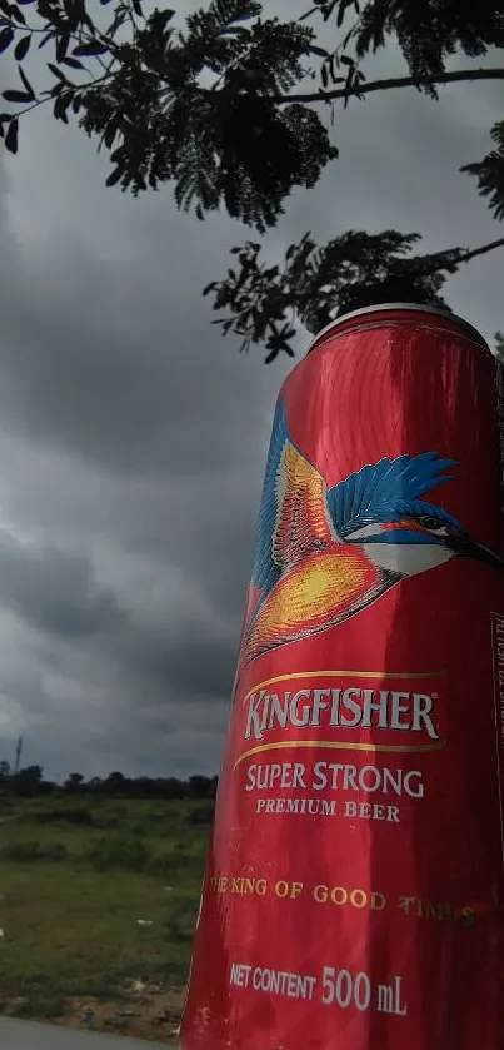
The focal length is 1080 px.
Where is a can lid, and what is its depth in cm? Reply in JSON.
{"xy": [402, 307], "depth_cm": 34.2}
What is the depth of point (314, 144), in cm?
45.6
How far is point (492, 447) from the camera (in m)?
0.323
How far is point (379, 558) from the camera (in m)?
0.294
